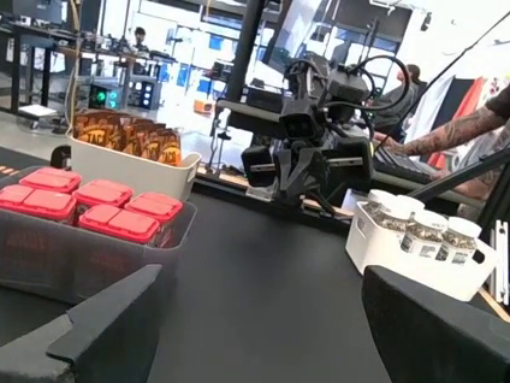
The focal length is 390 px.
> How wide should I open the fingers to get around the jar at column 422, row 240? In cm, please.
Somewhere near 5.3 cm.
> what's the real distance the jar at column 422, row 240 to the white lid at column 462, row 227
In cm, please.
They're about 7.3 cm apart.
